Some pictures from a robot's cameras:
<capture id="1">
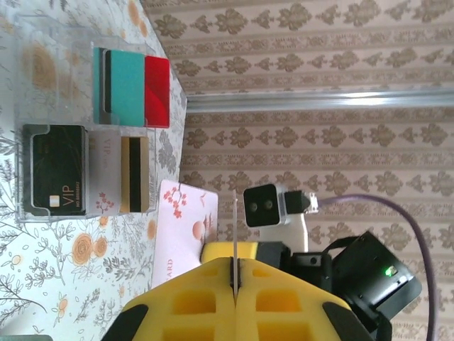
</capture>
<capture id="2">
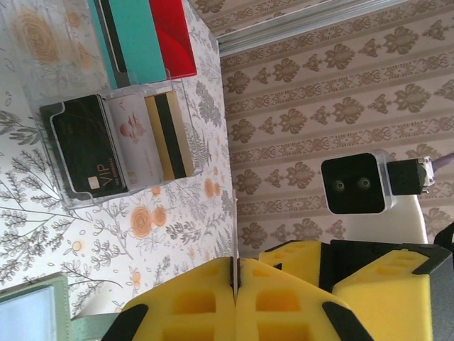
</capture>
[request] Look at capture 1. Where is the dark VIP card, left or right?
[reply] left
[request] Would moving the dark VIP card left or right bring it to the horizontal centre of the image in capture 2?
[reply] right
